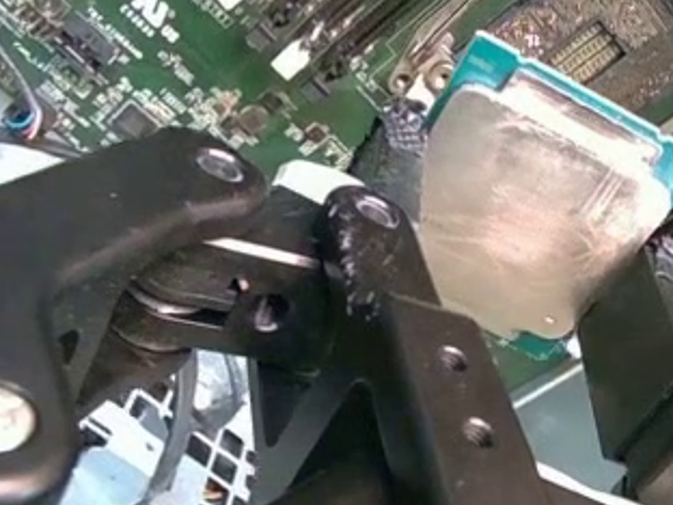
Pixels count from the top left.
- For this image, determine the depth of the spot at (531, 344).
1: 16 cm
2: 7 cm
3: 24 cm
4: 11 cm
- 1: 16 cm
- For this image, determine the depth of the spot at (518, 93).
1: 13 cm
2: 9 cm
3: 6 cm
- 1: 13 cm
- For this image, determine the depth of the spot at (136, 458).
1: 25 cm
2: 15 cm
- 1: 25 cm
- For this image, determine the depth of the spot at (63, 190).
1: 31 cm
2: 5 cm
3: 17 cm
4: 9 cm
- 4: 9 cm
